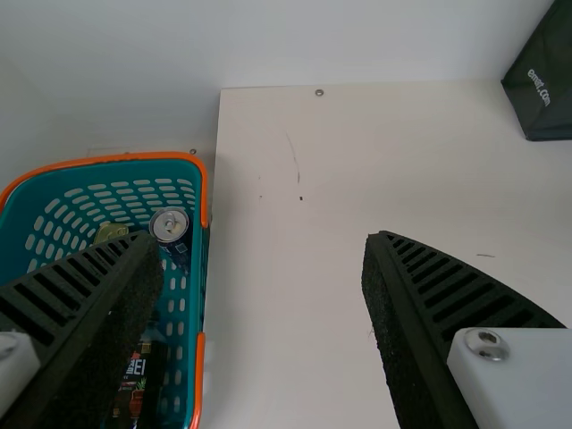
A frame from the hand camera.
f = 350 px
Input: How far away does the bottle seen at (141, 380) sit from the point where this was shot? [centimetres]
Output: around 46 centimetres
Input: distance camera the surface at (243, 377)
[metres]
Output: around 0.40 metres
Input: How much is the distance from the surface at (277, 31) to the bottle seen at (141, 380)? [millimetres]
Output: around 525 millimetres
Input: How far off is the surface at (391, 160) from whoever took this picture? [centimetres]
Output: around 53 centimetres
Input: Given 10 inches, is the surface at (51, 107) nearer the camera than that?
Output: nope
